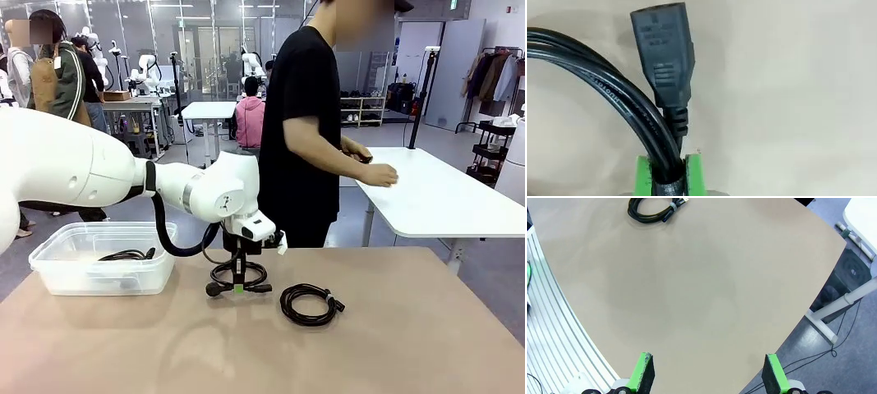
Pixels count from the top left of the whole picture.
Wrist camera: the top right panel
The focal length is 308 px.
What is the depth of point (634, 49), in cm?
15.7
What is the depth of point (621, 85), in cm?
12.6
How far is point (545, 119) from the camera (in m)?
0.173
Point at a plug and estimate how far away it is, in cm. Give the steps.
Pixel: (664, 52)
Edge pixels: (647, 82), (692, 73)
Apparent span = sqrt((692 - 647)^2 + (82 - 73)^2) = 46 px
Physical span: about 1.8 cm
Depth = focal length * physical span / apparent span = 308 * 1.8 / 46 = 12.1 cm
